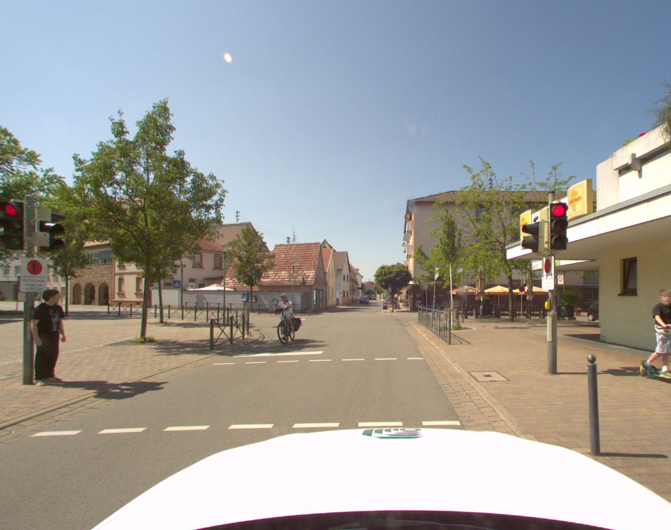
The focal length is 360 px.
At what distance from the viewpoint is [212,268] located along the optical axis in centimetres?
4979

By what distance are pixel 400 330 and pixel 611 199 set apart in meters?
9.36

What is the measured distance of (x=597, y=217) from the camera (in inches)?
278

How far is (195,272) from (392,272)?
25.3m

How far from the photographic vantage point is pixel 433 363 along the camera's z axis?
286 inches

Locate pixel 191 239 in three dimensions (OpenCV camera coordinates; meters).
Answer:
(-5.22, -0.86, 14.42)

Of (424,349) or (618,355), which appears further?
(424,349)

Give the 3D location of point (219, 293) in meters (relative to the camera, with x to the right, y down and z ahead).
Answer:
(-11.28, 3.01, 37.92)

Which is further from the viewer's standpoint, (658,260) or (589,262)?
(589,262)

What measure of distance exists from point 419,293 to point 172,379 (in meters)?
34.5

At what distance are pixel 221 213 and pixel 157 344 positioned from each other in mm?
4931

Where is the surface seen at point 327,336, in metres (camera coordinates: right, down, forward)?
(-0.25, 2.82, 14.22)

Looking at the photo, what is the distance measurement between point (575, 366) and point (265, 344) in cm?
976

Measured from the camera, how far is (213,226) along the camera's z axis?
1427 centimetres

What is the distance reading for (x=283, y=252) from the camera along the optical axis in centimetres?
4314

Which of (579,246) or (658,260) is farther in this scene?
(579,246)

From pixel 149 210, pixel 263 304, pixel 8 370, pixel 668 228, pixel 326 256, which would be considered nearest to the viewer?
pixel 668 228

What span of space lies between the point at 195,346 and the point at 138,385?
509 cm

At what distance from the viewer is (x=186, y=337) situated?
48.9 feet

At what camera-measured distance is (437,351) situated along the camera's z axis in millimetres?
8981

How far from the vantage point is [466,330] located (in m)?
13.6

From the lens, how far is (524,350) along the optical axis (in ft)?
27.1

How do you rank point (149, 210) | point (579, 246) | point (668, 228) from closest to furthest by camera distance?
point (668, 228)
point (579, 246)
point (149, 210)
